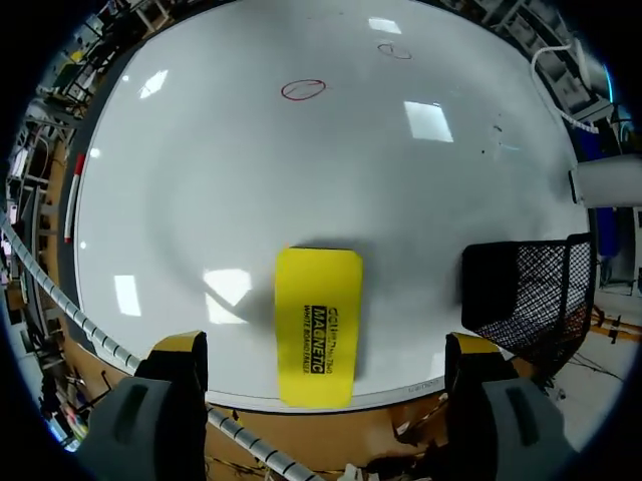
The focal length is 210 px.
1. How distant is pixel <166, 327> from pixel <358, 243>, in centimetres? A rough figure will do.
18 cm
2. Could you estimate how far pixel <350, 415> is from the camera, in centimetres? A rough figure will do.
14 cm
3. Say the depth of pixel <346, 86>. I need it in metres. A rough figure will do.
0.15 m
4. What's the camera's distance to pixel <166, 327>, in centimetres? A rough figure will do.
14 cm
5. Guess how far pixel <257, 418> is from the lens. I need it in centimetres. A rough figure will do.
14 cm
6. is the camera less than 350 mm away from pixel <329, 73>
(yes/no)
Yes
